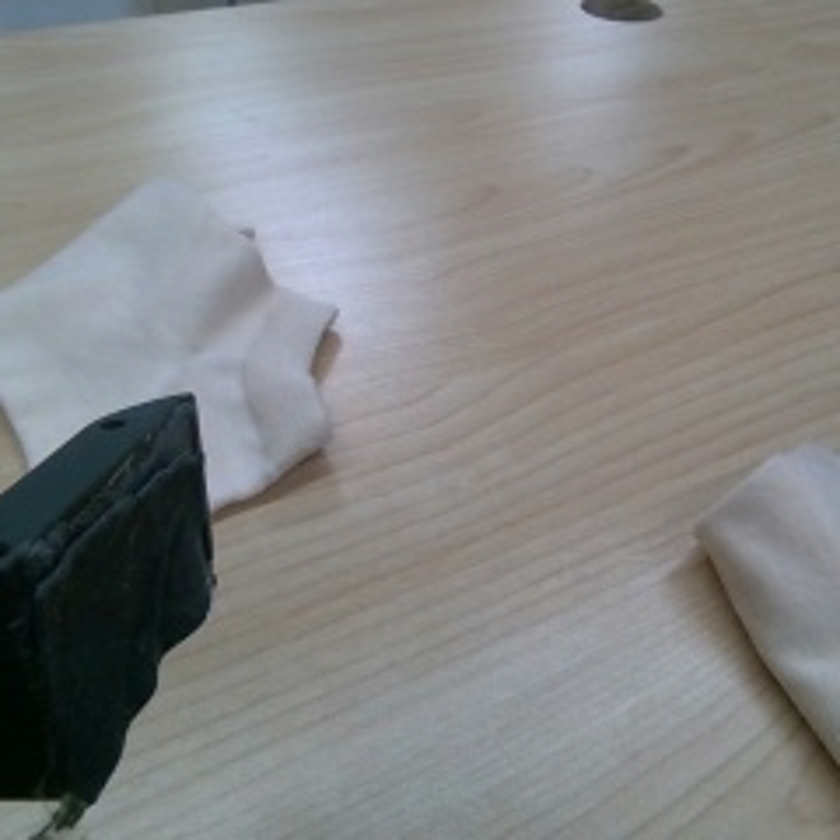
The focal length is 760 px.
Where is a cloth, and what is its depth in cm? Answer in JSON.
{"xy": [148, 316], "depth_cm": 20.9}
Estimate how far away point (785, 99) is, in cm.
36.5
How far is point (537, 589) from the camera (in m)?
0.169
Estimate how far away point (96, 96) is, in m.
0.341
